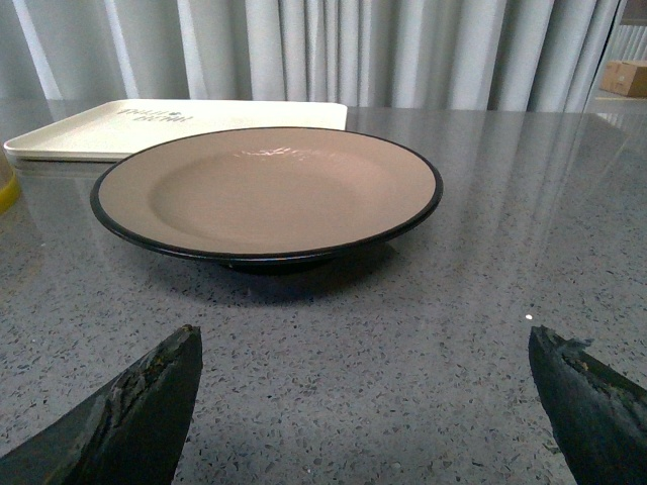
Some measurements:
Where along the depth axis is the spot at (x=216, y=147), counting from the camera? 33.6 centimetres
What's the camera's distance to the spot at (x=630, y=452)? 7.0 centimetres
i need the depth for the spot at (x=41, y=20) 66.3 centimetres
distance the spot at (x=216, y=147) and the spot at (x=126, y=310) 16.7 centimetres
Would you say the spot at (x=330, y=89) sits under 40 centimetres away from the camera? nope
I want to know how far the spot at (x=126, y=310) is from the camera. 21.9 centimetres
